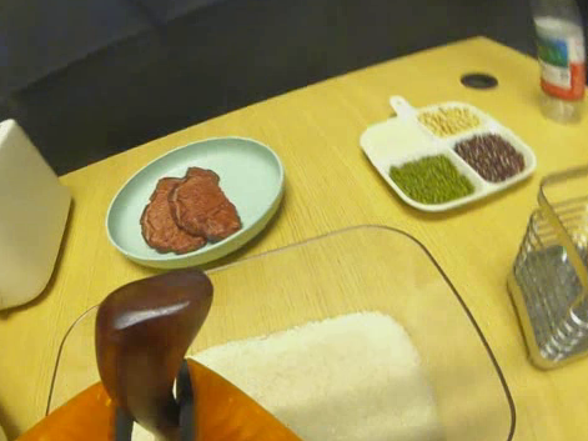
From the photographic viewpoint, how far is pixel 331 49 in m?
0.622

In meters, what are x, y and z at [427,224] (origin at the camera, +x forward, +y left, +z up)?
(0.359, -0.126, -0.005)

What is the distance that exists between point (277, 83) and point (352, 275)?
0.440 m

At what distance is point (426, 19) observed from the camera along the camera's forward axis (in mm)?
619

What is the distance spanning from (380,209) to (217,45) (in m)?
0.402

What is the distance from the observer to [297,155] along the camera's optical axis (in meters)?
0.488

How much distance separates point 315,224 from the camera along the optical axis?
1.290 feet

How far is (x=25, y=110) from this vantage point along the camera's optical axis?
0.539 m

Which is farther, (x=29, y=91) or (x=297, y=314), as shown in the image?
(x=29, y=91)

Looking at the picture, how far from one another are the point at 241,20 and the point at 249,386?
22.47 inches

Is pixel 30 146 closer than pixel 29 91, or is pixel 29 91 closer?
pixel 30 146

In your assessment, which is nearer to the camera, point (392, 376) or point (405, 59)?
point (392, 376)

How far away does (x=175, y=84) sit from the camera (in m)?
0.597

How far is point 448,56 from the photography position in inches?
23.66

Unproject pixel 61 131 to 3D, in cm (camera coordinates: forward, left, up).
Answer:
(58.6, 39.0, 17.6)

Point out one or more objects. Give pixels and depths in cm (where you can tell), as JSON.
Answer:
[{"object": "bottle", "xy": [558, 41]}, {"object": "green plate", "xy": [255, 176], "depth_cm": 45.7}, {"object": "clear tray", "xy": [473, 371]}, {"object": "wooden spoon", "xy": [151, 334], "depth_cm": 8.7}, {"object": "wire chopstick holder", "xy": [584, 265]}]

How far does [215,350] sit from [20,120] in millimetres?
574

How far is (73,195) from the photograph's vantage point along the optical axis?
0.535m
